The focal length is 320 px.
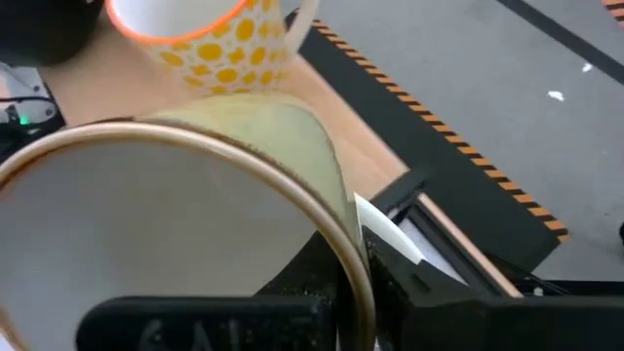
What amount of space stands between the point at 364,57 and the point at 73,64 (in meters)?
1.250

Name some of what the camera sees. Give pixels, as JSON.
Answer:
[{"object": "cream mug", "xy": [194, 234]}]

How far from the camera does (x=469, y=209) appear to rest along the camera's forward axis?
3.561 ft

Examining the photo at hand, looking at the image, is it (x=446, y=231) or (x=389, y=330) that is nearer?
(x=389, y=330)

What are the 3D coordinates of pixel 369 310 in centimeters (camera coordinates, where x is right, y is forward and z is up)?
(1.3, 7.5, -3.2)

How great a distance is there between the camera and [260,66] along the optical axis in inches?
7.39

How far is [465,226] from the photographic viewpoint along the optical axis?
106.8 centimetres

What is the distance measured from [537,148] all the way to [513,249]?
0.400m

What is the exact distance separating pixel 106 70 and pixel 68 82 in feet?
0.133

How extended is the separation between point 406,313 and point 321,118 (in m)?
0.196

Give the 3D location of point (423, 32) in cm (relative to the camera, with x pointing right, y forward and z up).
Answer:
(48.6, 138.4, 64.0)

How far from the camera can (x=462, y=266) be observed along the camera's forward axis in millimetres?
318

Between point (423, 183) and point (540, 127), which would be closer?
point (423, 183)

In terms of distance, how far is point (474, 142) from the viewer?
1.192 m

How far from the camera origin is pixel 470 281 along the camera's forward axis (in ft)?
1.029

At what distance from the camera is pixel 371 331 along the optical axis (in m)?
0.077

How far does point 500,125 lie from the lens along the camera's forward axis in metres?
1.199

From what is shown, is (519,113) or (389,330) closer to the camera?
(389,330)
